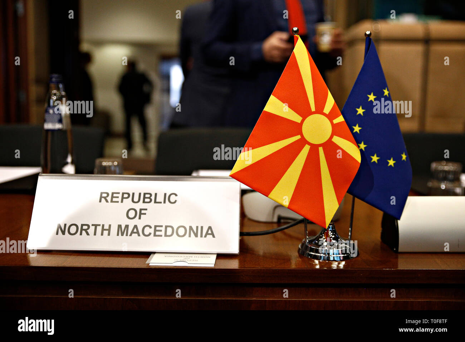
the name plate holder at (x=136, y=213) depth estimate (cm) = 94
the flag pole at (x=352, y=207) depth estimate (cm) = 95
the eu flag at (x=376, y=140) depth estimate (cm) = 92
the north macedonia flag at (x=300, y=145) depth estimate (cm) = 88
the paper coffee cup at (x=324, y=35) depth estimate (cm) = 168
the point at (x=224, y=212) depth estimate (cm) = 94
